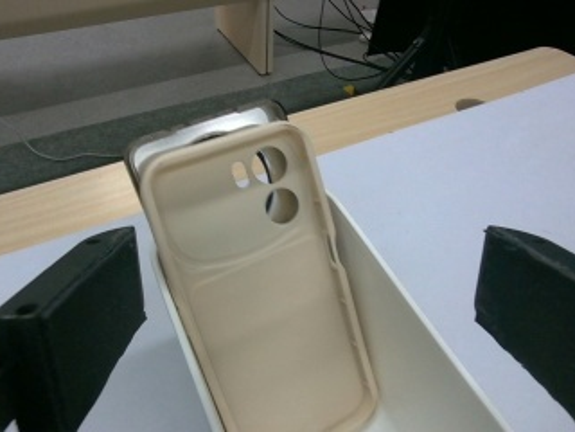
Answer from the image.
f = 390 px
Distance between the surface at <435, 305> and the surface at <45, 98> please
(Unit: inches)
70.9
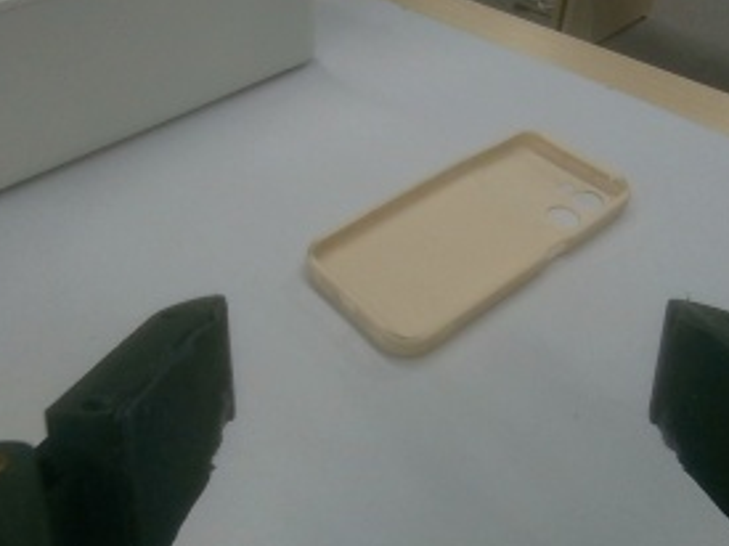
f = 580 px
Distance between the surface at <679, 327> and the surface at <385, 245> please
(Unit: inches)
8.3
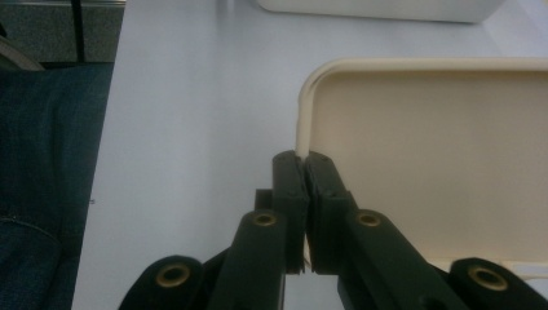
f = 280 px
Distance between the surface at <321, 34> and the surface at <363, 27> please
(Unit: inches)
1.9
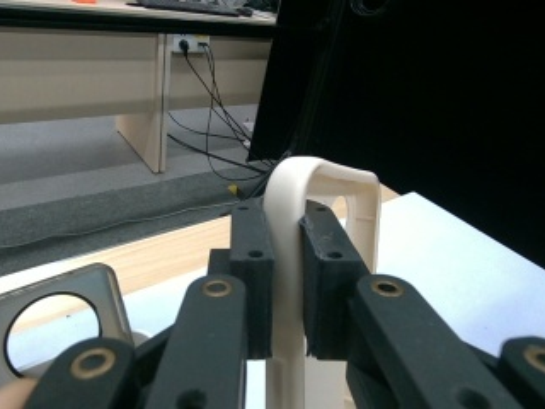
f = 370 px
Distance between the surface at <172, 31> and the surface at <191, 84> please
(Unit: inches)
19.3
